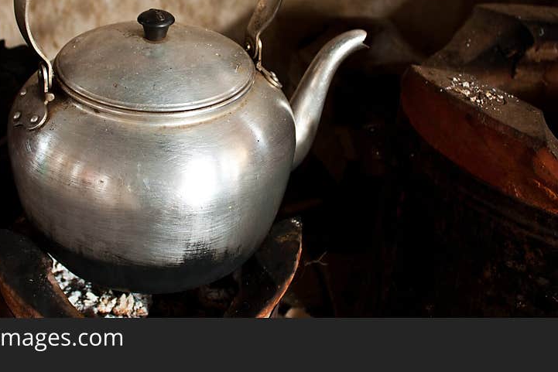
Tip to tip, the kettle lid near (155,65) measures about 0.154 m.
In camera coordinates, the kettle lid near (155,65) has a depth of 0.816 m.
